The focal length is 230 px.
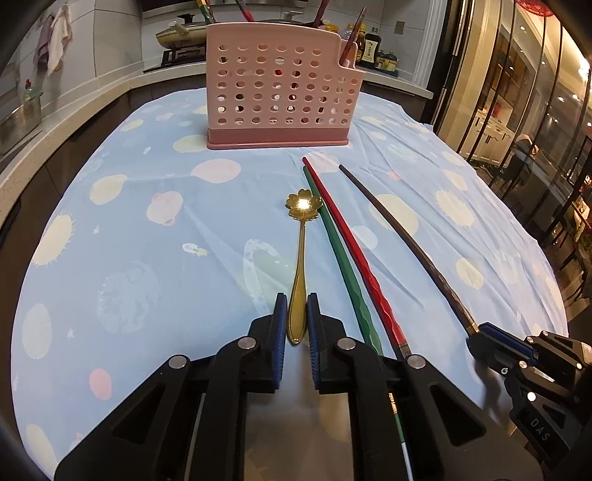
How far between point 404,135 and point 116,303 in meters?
0.469

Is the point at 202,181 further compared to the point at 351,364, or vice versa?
the point at 202,181

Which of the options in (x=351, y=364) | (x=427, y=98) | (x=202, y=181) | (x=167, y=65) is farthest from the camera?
(x=427, y=98)

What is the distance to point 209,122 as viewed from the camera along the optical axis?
0.215 m

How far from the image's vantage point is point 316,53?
0.179m

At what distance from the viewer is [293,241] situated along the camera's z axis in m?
0.161

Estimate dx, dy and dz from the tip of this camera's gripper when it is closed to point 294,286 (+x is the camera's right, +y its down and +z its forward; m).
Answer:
(-0.001, -0.007, 0.006)

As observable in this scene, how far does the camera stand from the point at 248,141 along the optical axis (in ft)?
0.789

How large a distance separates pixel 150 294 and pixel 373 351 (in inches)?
5.01

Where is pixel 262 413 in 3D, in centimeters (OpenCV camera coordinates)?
(-1.6, 8.4, 8.6)

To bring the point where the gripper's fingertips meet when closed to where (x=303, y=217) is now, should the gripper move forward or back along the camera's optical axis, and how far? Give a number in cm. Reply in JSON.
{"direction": "forward", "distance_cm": 4.6}

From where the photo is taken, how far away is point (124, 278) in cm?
12.0

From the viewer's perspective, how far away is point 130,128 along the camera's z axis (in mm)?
275

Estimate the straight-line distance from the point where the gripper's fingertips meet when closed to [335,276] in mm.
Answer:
31

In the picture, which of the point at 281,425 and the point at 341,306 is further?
the point at 341,306

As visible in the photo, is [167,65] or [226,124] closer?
[226,124]

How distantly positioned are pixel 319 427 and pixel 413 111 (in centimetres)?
124.8

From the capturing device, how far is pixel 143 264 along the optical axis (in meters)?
0.130

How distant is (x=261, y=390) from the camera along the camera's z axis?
0.066m

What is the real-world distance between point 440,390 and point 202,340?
112 millimetres

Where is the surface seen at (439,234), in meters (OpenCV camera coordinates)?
(0.137, -0.005, 0.189)

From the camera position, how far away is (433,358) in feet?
0.364

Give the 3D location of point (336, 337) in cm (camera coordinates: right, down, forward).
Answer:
(1.6, 3.9, 8.4)

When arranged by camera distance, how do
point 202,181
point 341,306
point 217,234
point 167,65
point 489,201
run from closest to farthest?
point 341,306 → point 217,234 → point 202,181 → point 489,201 → point 167,65

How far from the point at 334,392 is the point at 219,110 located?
25.9 centimetres

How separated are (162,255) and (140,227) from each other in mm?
38

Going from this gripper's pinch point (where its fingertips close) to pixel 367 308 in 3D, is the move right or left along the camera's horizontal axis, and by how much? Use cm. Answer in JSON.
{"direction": "right", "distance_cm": 4.4}
